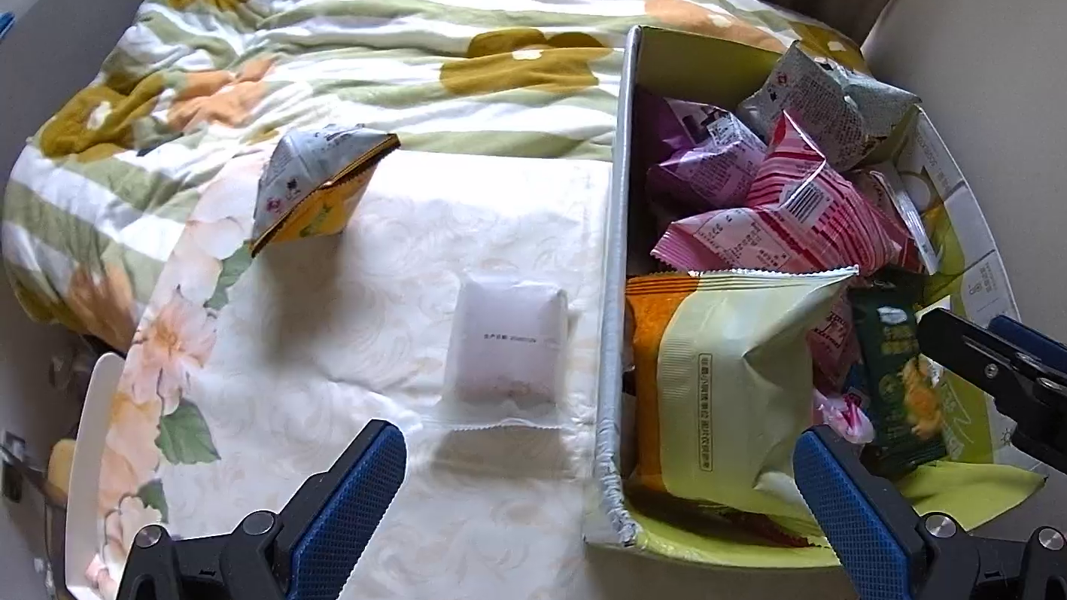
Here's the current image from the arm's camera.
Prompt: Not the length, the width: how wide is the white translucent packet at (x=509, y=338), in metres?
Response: 0.065 m

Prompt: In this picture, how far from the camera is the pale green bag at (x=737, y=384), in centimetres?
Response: 15.0 cm

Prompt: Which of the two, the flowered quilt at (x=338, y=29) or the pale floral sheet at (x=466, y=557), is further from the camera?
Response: the flowered quilt

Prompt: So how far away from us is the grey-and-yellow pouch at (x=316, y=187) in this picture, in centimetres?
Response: 24.8 cm

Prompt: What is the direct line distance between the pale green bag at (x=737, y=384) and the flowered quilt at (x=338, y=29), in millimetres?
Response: 961 mm

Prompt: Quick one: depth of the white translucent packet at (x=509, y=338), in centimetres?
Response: 25.3 cm

